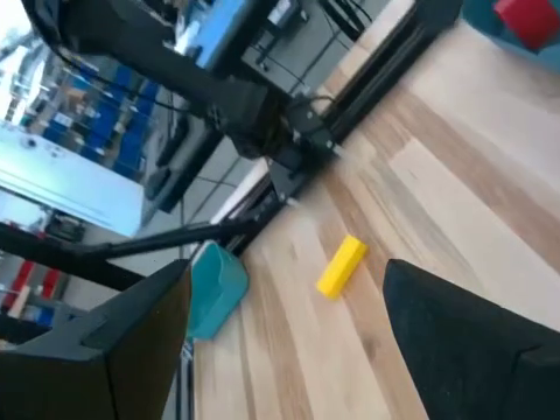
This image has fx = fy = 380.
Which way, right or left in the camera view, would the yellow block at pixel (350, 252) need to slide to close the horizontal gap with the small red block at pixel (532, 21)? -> Right
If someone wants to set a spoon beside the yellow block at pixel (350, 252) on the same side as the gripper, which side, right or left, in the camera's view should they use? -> Left
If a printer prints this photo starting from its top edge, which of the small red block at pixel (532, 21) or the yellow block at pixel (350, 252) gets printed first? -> The small red block
